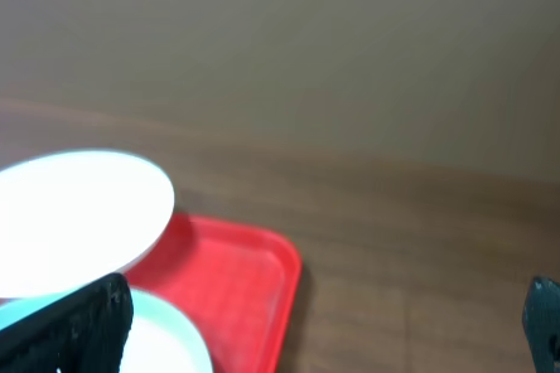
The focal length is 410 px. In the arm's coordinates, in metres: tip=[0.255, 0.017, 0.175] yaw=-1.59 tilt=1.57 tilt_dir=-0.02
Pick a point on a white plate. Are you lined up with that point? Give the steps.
White plate: at (54, 219)
Going straight down, the gripper lands: below the image
Error right in the image ≈ -0.238 m
Error up in the image ≈ 0.248 m
Image right, in the arm's axes = (cos(yaw), sin(yaw)) = (cos(-1.59), sin(-1.59)) = (-0.019, -1.000)
Image up, in the arm's axes = (-sin(yaw), cos(yaw)) = (1.000, -0.019)
Move = error right × image right + error up × image up = -0.238 × (-0.019, -1.000) + 0.248 × (1.000, -0.019) = (0.253, 0.233) m
Target = tip + move = (0.255, 0.017) + (0.253, 0.233) = (0.508, 0.250) m
Length of the move = √(0.253² + 0.233²) = 0.344 m
Lined up (within 0.02 m)? 0.344 ≥ 0.02, so no
